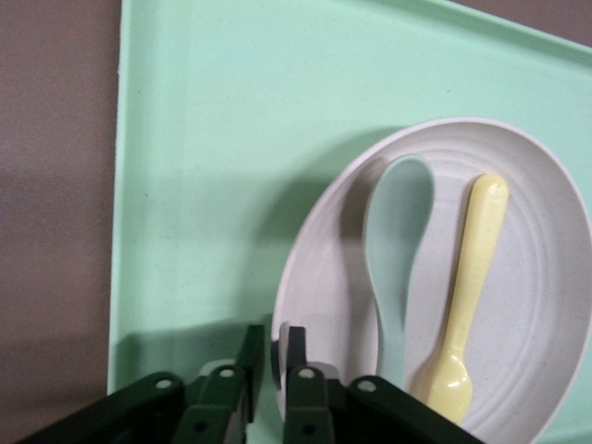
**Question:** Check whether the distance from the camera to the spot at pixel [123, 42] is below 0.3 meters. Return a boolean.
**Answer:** True

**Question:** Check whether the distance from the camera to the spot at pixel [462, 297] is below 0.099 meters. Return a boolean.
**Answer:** False

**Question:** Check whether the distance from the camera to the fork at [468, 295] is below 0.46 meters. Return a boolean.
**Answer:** True

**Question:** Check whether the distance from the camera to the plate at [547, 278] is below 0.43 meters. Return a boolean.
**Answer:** True

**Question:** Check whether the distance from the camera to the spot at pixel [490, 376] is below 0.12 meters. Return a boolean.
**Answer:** False

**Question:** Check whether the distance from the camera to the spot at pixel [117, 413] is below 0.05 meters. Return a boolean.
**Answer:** False

